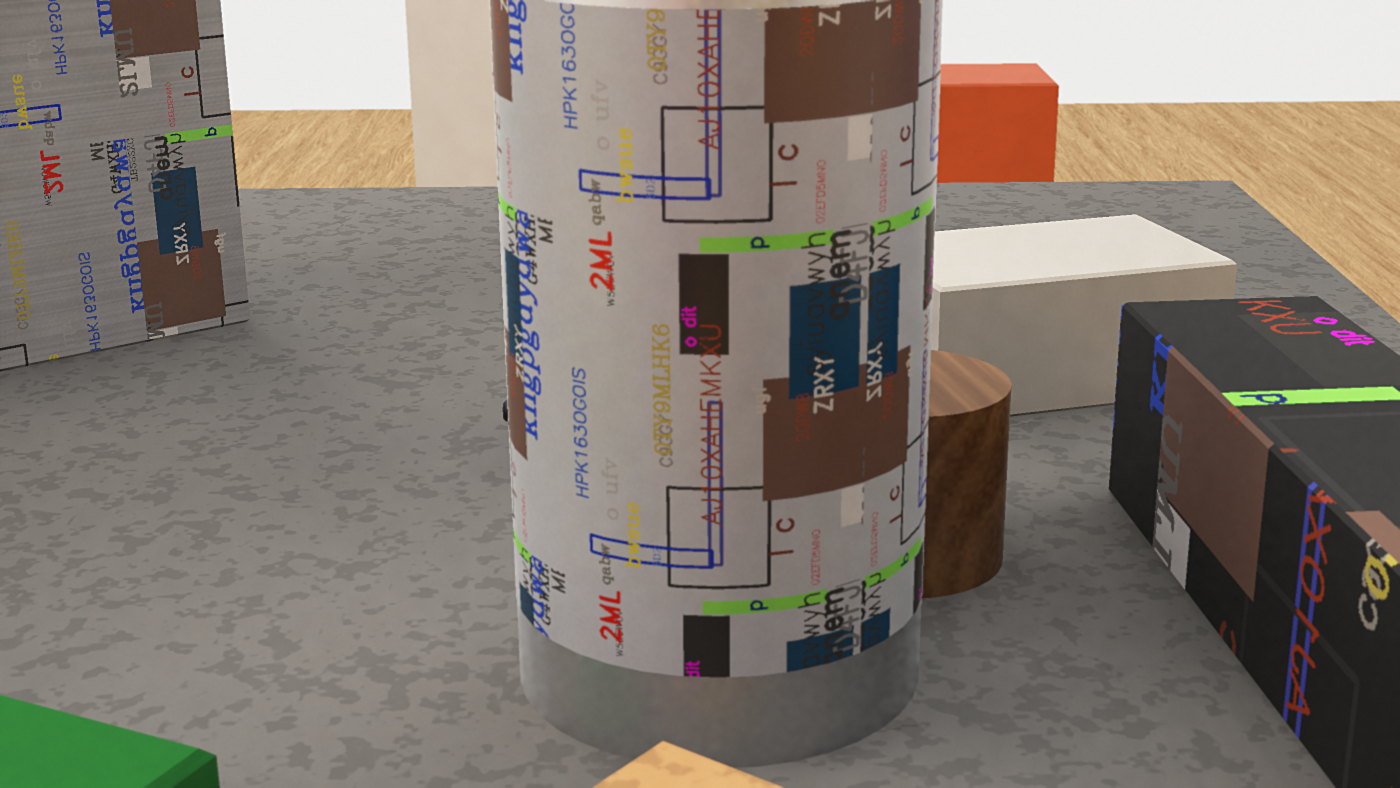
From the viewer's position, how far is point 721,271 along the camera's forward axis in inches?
9.83

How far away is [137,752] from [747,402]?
3.57 inches

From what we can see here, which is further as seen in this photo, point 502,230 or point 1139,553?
point 1139,553

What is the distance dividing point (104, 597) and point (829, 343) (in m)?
0.150

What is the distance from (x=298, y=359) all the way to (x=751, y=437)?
22.4 centimetres

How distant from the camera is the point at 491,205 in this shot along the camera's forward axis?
60.1cm

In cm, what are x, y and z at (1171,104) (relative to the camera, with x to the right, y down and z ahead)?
(122.1, -75.0, 486.1)

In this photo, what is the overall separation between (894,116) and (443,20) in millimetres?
3362

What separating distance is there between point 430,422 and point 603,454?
0.515 ft

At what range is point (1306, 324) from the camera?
344mm

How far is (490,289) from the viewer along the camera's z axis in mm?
511

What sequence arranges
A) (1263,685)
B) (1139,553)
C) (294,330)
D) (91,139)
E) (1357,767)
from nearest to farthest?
(1357,767), (1263,685), (1139,553), (91,139), (294,330)

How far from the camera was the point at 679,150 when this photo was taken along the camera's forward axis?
0.245m

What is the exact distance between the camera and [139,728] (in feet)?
0.943

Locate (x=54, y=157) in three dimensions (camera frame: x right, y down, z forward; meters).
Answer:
(-0.152, -0.056, 0.442)

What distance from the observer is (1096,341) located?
1.355 ft

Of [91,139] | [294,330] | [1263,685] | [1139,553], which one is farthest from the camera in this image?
[294,330]

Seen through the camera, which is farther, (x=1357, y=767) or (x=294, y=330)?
(x=294, y=330)

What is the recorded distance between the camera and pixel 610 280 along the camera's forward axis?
0.833 feet

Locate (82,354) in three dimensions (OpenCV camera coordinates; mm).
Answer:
(-151, -10, 460)

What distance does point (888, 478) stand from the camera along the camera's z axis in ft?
0.891

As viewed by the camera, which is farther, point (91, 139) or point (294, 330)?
point (294, 330)

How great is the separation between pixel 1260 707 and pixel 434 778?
0.417 feet
